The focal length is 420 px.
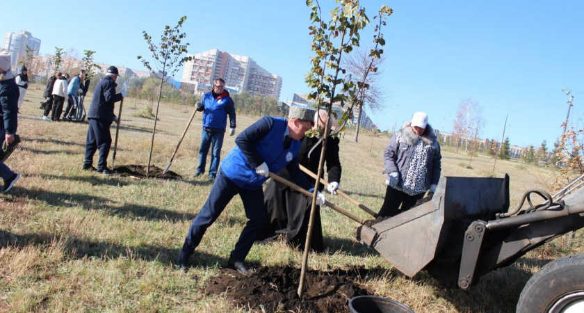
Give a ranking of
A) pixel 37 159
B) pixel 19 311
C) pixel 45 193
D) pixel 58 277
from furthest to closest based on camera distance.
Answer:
pixel 37 159 > pixel 45 193 > pixel 58 277 > pixel 19 311

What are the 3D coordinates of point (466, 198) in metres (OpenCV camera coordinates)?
(1.51, 0.36, 3.65)

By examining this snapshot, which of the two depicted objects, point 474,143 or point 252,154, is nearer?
point 252,154

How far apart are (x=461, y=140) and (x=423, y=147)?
6276 centimetres

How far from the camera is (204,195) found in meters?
7.23

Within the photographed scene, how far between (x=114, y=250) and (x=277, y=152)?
6.39ft

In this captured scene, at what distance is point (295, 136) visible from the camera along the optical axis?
3961 millimetres

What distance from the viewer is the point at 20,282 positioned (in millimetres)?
3373

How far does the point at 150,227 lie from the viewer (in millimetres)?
5125

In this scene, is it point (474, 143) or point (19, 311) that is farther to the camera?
point (474, 143)

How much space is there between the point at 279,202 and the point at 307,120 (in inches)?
71.3

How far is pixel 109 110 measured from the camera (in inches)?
306

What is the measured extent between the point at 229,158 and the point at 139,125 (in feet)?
53.6

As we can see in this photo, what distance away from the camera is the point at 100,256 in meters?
4.13

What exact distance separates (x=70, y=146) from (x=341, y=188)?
22.2ft

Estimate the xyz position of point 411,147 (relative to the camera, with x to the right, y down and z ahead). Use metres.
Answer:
(1.47, -0.12, 5.18)

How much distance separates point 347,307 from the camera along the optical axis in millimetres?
3541

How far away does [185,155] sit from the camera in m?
11.9

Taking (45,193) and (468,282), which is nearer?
(468,282)

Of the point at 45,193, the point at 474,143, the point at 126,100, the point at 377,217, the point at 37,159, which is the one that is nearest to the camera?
the point at 377,217

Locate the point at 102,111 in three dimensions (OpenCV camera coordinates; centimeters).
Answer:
(-344, -81, 764)

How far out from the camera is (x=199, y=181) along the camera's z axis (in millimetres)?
8406

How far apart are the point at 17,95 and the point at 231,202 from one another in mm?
3355
